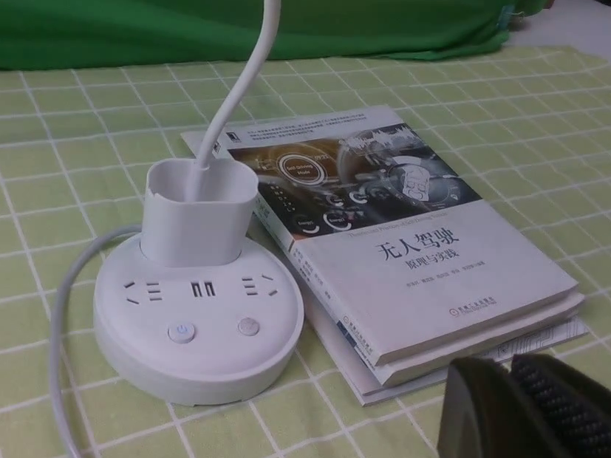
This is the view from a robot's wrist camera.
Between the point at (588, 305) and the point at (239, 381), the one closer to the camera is the point at (239, 381).
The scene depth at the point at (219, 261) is 17.1 inches.
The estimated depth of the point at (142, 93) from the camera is 24.5 inches.
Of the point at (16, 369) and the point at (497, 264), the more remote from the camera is the point at (497, 264).
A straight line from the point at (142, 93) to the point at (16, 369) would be 12.8 inches long.
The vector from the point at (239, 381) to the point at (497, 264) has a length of 9.0 inches.
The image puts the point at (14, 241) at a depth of 17.7 inches.
